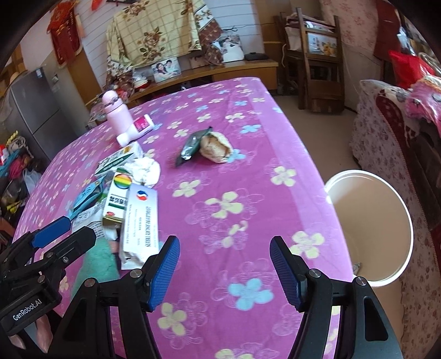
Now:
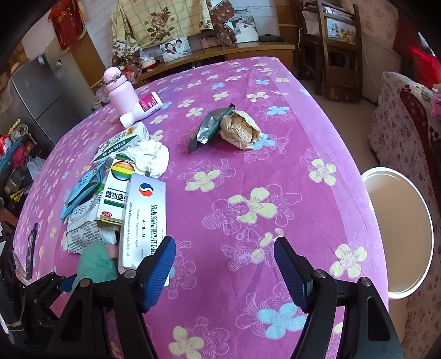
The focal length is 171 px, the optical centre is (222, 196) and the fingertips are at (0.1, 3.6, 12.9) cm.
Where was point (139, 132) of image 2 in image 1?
[135, 151]
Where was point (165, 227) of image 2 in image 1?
[157, 223]
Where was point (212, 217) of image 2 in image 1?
[193, 215]
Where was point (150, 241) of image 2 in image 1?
[145, 233]
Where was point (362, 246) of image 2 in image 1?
[318, 232]
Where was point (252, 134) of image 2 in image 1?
[225, 150]
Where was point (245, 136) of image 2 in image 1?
[219, 152]
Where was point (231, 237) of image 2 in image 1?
[207, 229]
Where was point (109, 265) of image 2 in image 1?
[110, 258]
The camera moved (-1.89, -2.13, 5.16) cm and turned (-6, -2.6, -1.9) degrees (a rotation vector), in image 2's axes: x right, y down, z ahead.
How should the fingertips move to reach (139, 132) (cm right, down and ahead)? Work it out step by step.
Same point in image 1: (135, 151)
Lens distortion: too large to triangulate
Estimated depth ≈ 25.9 cm
Right of the camera ≈ -14.5 cm
Down from the camera ≈ -11.1 cm
Offset = (right, down, depth) - fingertips = (-14.5, -11.1, 25.9) - (0.1, 3.6, 12.9) = (-14.6, -14.7, 13.0) cm
Between the fingers? no
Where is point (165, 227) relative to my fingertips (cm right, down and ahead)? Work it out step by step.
Same point in image 1: (157, 223)
Lens distortion: small
With the camera's turn undone = (157, 223) rotated by (6, 2.6, 1.9) degrees = (166, 203)
Parallax in y = 203 - 227 = -24 px
Pixels from centre = 203 - 196 = 7 px
Depth = (focal length × move down - pixels from centre × move ahead) / parallax = (171 × (-2.13) - 7 × 5.16) / (-24) = (-364.23 - 36.12) / (-24) = -400.35 / (-24) = 16.7 cm
Right of the camera ≈ -5.8 cm
Down from the camera ≈ 3.2 cm
Offset = (right, down, depth) - fingertips = (-5.8, 3.2, 16.7) - (0.1, 3.6, 12.9) = (-5.9, -0.4, 3.8) cm
Between the fingers? no
